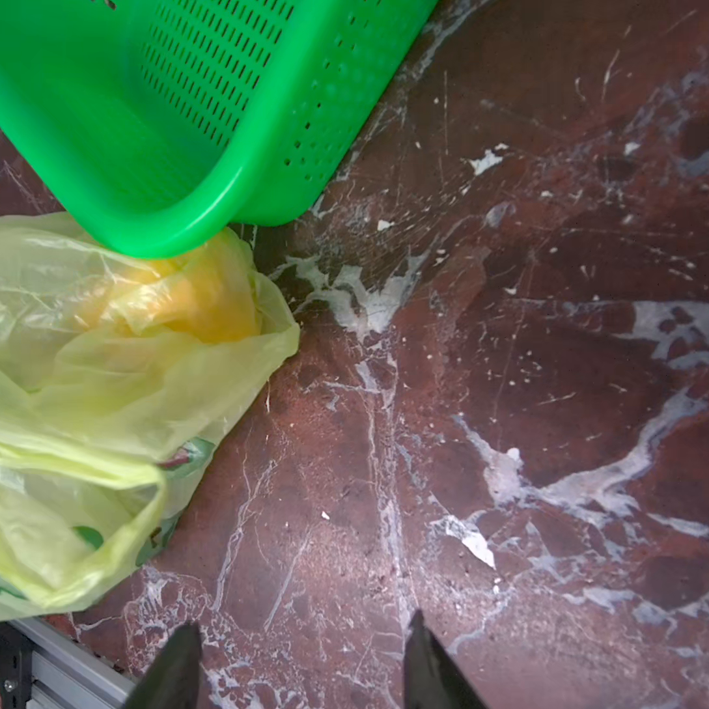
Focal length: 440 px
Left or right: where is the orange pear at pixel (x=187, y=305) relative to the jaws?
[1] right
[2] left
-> [2]
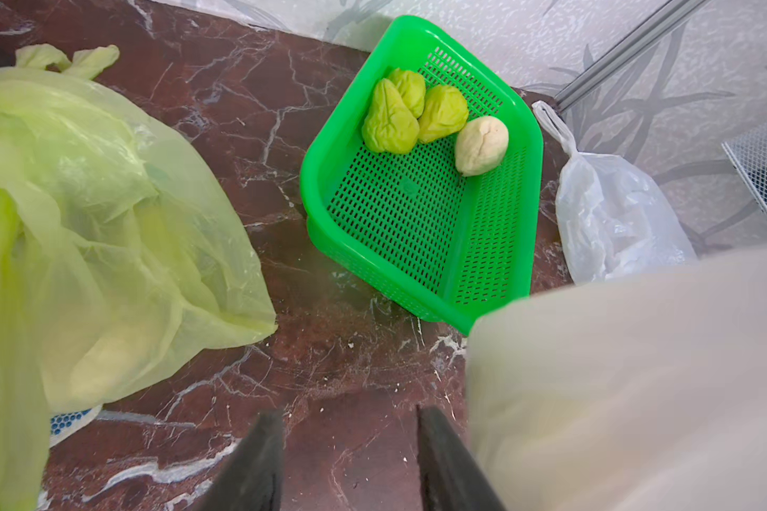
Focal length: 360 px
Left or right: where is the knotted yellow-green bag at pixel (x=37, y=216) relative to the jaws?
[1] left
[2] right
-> [1]
